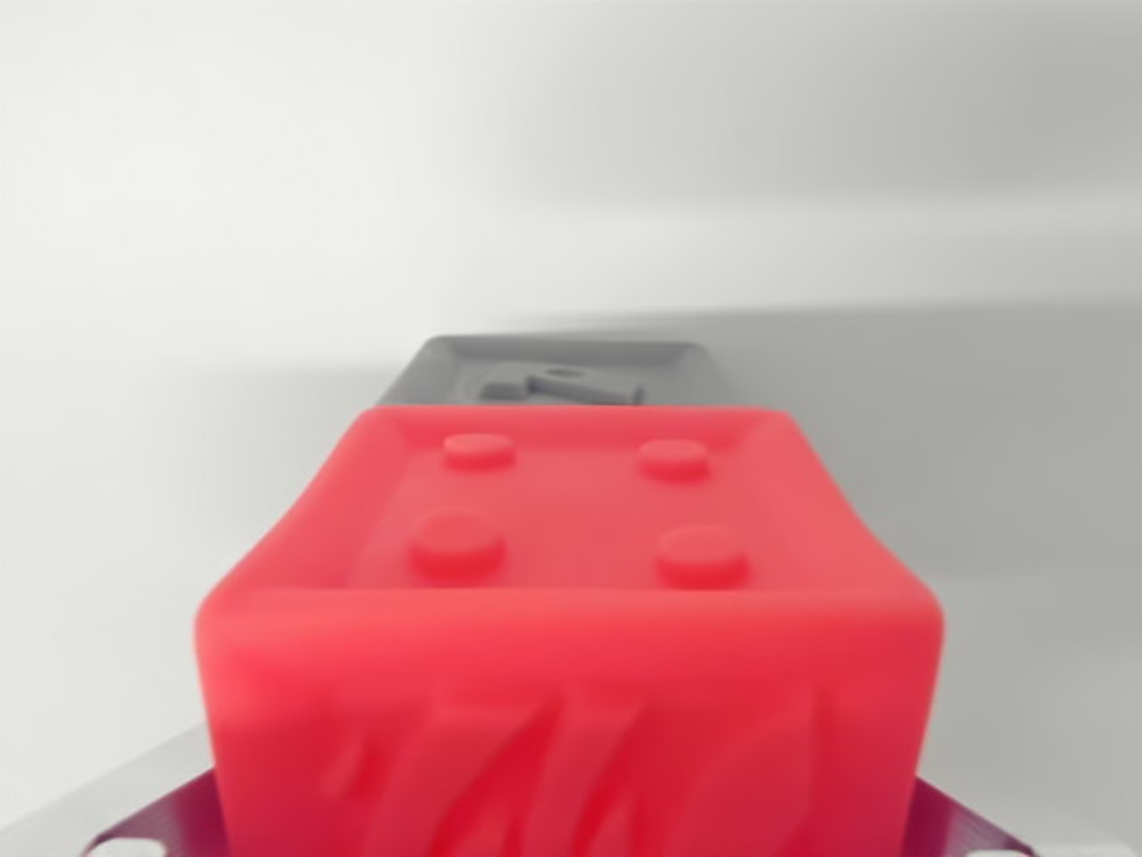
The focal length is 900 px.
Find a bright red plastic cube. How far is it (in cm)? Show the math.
Position in the image: (529, 632)
Edges: (198, 632), (939, 632)
Size in pixels = 939 - 198 = 741 px
Actual size ≈ 5.6 cm
Distance from the camera = focal length * actual size / size in pixels = 900 * 5.6 / 741 = 6.8 cm
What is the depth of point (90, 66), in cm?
16.2
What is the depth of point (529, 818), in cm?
7.5
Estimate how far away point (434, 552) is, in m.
0.073
